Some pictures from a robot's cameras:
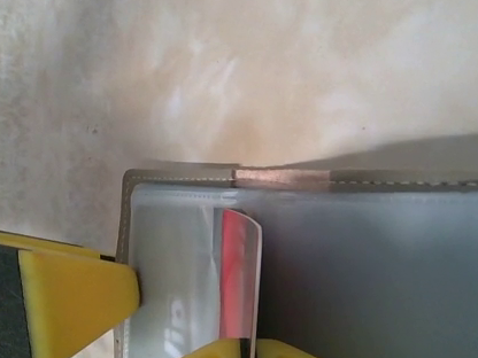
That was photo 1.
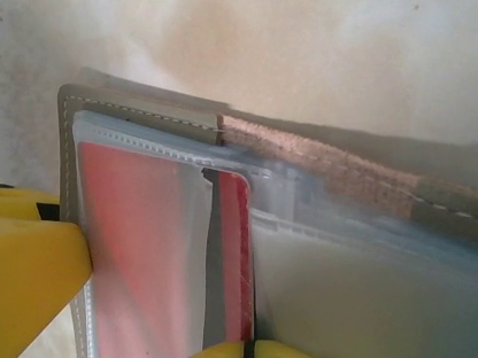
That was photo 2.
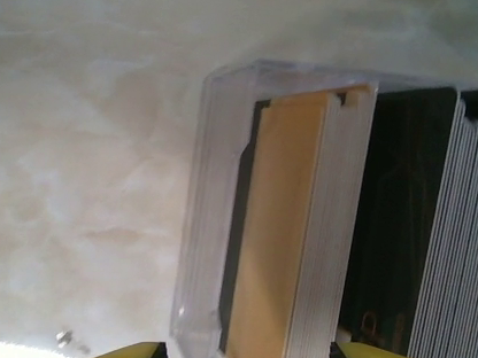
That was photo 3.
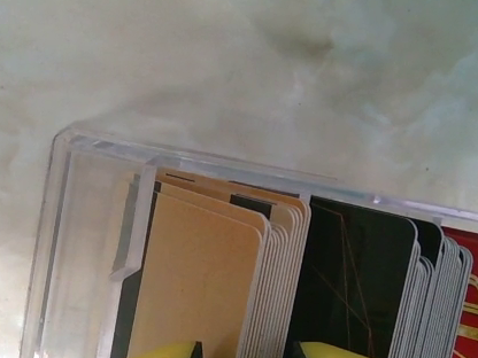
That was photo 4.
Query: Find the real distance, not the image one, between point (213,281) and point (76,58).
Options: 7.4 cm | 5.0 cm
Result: 7.4 cm
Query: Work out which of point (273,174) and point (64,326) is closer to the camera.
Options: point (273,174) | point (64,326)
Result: point (64,326)
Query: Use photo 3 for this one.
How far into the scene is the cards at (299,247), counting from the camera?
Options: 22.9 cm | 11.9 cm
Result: 11.9 cm
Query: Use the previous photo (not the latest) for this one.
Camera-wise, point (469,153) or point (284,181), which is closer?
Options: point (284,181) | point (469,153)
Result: point (469,153)
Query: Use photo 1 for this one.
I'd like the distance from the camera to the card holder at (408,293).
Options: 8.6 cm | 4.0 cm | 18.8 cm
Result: 8.6 cm
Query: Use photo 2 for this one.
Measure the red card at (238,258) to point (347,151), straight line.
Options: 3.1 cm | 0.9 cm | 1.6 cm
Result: 3.1 cm
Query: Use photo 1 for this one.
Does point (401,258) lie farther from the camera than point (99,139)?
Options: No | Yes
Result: No
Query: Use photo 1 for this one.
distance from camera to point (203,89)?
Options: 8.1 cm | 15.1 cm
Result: 15.1 cm
